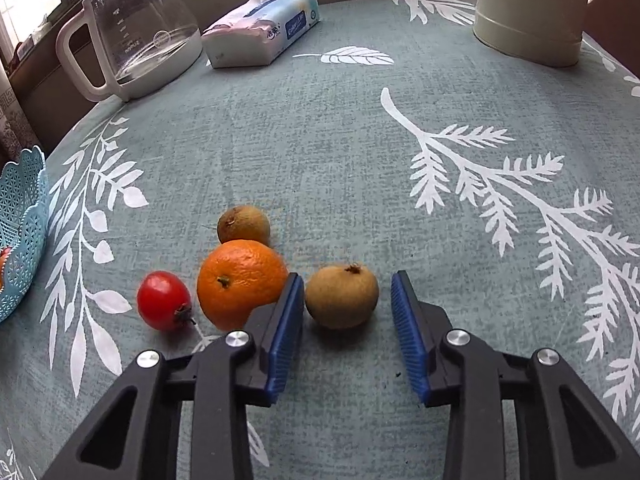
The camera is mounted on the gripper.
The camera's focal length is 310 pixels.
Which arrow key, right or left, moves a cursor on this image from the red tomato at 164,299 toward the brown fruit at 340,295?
right
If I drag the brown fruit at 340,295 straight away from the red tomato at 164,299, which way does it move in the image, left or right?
right
